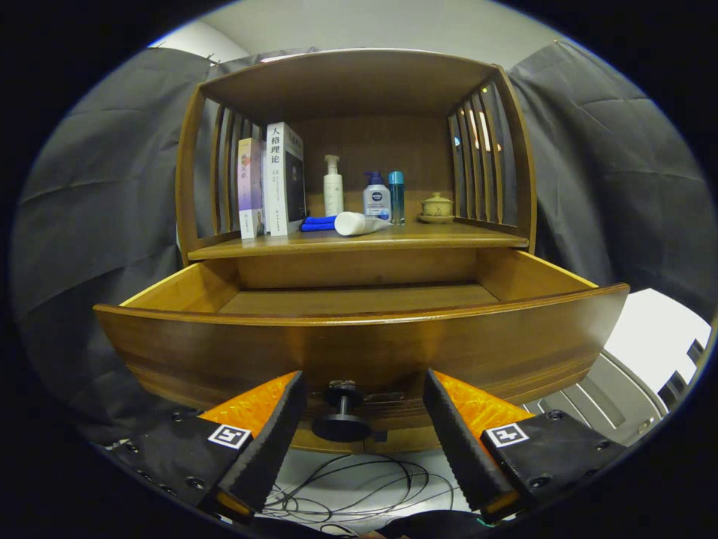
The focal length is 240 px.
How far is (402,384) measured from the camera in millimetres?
140

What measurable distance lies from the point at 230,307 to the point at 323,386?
32.3cm

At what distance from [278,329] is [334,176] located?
1.588 feet

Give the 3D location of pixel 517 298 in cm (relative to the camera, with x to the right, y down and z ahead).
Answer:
(23.4, 4.6, 30.5)

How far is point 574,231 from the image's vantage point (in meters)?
0.69

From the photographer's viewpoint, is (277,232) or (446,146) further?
(446,146)

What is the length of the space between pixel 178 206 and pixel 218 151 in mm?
176

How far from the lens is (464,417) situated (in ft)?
0.28

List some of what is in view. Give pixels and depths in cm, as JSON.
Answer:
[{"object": "blue cloth", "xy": [319, 221], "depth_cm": 48.8}, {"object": "drawer", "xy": [363, 348], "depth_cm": 13.3}, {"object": "white pump bottle", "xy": [333, 187], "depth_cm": 52.5}, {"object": "worktop", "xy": [408, 238], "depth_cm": 32.0}, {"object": "white tube", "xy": [359, 222], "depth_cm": 34.5}, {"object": "small lidded cup", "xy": [437, 206], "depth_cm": 52.1}]

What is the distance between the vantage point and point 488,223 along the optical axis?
1.404 feet

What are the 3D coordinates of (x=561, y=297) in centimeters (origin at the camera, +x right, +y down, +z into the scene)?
(14.4, 2.1, 13.0)

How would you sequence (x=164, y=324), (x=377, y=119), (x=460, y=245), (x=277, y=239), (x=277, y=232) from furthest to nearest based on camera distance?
(x=377, y=119) → (x=277, y=232) → (x=277, y=239) → (x=460, y=245) → (x=164, y=324)

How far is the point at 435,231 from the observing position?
385 mm

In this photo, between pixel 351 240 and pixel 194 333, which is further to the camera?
pixel 351 240

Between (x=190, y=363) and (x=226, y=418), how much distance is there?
9.4 centimetres

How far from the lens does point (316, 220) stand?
488 millimetres

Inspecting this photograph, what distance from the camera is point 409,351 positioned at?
133mm

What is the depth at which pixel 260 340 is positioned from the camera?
134 millimetres
